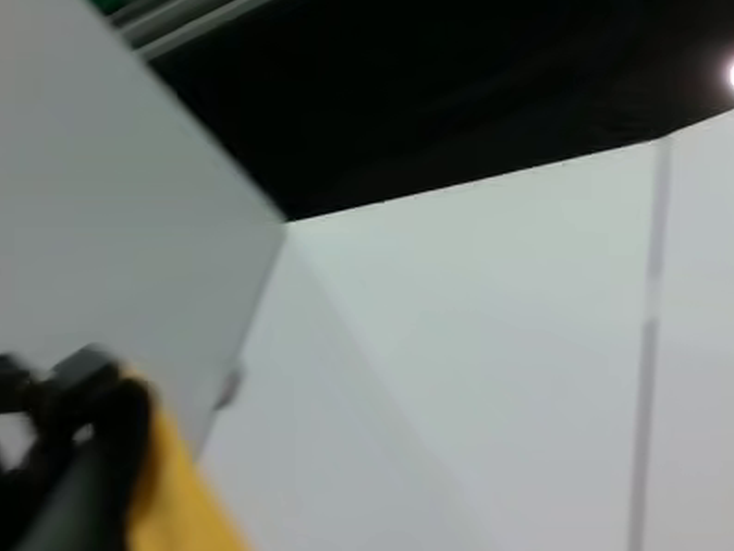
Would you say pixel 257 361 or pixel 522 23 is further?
pixel 522 23

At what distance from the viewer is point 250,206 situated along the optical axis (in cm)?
106.9

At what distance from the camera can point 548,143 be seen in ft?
9.26

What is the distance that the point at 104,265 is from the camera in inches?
35.59

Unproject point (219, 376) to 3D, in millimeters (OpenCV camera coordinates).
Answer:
(-130, 89, 983)

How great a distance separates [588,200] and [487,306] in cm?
12.3

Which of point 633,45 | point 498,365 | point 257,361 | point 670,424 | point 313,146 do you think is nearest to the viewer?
point 670,424

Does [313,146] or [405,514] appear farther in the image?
[313,146]

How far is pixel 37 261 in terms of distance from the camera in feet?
2.79

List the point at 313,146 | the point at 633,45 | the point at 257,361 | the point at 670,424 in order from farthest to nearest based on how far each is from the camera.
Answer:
the point at 313,146, the point at 633,45, the point at 257,361, the point at 670,424

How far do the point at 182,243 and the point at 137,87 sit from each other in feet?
0.47

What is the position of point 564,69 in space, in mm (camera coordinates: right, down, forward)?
(465, -487, 2656)

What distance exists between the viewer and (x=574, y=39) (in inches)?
101.88

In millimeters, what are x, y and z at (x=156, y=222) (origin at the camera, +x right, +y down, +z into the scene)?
(-183, -46, 962)

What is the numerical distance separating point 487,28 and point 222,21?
65.6 cm

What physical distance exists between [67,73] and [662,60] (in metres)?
1.91

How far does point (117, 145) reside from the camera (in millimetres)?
943

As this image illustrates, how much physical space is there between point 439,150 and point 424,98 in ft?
0.56

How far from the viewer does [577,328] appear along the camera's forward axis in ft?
2.74

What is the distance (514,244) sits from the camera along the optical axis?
0.93m

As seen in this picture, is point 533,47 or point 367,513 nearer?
point 367,513

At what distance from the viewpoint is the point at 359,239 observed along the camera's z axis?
1044 millimetres

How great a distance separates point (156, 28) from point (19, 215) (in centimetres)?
164.8
